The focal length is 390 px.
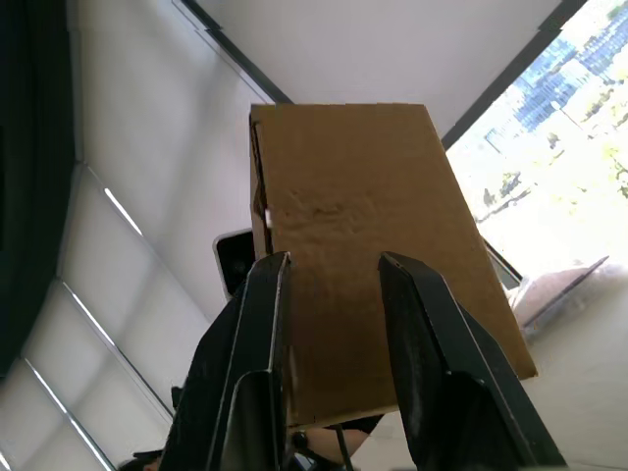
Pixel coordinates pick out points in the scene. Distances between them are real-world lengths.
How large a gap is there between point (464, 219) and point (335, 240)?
44 mm

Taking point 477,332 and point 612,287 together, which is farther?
point 612,287

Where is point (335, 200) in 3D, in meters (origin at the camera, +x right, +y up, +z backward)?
(0.007, 0.010, -0.120)

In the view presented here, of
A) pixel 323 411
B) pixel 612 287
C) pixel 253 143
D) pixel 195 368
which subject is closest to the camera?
pixel 195 368

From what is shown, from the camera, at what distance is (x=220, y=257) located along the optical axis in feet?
0.755

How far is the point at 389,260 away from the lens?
0.087 meters

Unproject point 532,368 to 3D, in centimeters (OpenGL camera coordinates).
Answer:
(5.9, -3.6, -10.2)

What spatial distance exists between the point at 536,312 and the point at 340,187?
1.649 ft

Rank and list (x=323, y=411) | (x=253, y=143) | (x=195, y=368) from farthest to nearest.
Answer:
1. (x=253, y=143)
2. (x=323, y=411)
3. (x=195, y=368)

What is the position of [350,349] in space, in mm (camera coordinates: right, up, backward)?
(10, -30, -98)

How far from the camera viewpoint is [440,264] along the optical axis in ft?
0.378

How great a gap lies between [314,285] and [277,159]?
43mm

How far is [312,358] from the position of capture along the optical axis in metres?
0.098

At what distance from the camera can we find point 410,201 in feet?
0.405

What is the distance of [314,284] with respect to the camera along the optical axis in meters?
0.107

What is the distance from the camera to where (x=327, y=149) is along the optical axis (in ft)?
0.420

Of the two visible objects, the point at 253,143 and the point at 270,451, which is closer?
the point at 270,451

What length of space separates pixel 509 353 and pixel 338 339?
4.7 cm

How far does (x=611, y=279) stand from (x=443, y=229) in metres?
0.511

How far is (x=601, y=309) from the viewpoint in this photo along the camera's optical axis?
1.514 ft

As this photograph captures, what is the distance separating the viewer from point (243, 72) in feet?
3.089

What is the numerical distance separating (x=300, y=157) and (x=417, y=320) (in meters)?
0.072

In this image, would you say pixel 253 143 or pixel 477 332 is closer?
pixel 477 332
